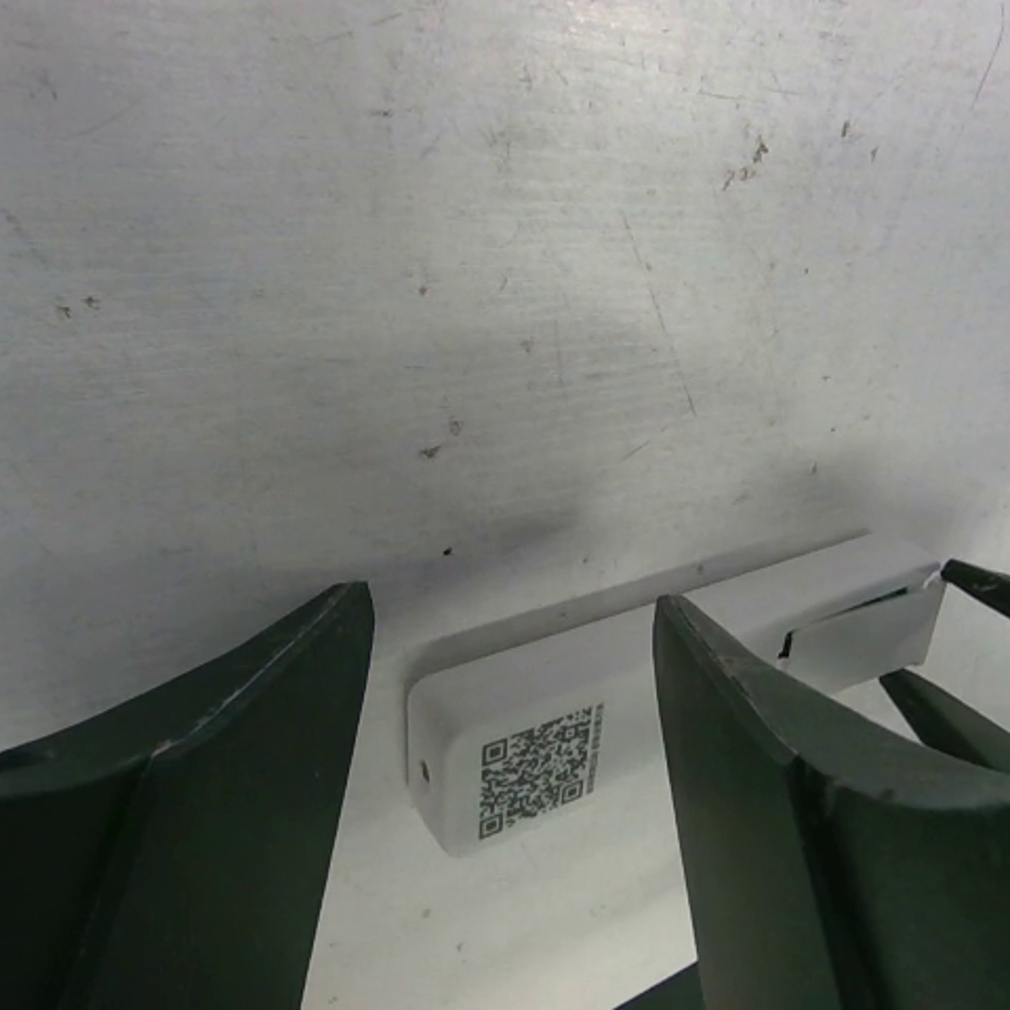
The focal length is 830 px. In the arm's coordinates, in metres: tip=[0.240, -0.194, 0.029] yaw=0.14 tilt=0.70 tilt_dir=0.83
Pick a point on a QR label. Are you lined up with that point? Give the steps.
QR label: at (537, 769)
Where the gripper would land if lowered vertically: (463, 568)
Error right in the image ~ 0.006 m
Error up in the image ~ -0.039 m
Image right, in the arm's axes = (cos(yaw), sin(yaw)) = (cos(0.14), sin(0.14)) = (0.990, 0.140)
Image up, in the arm's axes = (-sin(yaw), cos(yaw)) = (-0.140, 0.990)
Move = error right * image right + error up * image up = 0.006 * (0.990, 0.140) + (-0.039) * (-0.140, 0.990) = (0.011, -0.038) m
Target = tip + move = (0.240, -0.194) + (0.011, -0.038) = (0.251, -0.232) m
Length of the move = sqrt(0.011**2 + (-0.038)**2) = 0.040 m
Lined up (within 0.02 m)? 0.040 >= 0.02, so no
